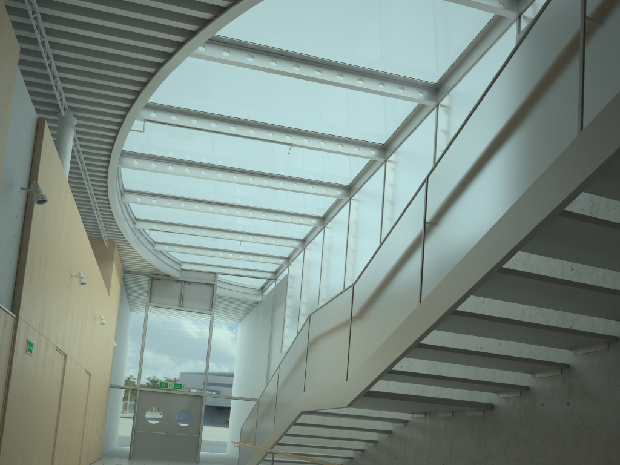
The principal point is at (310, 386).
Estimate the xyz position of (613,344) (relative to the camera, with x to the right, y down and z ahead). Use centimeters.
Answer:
(234, -32, 396)

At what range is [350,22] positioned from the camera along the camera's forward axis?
6022mm

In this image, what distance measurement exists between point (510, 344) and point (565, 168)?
286 cm

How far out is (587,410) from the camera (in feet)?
13.6

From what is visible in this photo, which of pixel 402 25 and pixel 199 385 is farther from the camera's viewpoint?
pixel 199 385

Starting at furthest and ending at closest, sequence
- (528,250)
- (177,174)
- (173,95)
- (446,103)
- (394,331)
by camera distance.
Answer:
1. (177,174)
2. (173,95)
3. (446,103)
4. (394,331)
5. (528,250)

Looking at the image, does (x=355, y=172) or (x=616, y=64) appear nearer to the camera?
(x=616, y=64)

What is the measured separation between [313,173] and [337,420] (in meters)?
4.77

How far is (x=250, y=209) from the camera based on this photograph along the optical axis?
11657 millimetres

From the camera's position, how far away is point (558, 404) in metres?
4.44

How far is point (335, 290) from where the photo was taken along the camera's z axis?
10.9 meters

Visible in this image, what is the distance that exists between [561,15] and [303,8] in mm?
4216

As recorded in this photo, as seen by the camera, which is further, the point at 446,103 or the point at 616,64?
the point at 446,103

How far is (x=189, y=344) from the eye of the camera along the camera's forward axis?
16089mm

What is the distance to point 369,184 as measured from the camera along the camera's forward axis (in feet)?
31.3

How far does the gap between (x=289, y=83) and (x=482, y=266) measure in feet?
18.4

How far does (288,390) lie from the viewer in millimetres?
7313

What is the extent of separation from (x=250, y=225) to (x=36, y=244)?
311 inches

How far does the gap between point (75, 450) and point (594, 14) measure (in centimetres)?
982

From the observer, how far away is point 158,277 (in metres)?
15.9

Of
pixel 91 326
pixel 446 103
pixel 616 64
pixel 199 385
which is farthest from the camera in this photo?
pixel 199 385

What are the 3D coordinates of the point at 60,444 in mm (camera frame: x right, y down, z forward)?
(-3950, 923, 8156)

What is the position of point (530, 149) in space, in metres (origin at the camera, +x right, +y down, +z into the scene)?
(1.18, -1.27, 2.75)
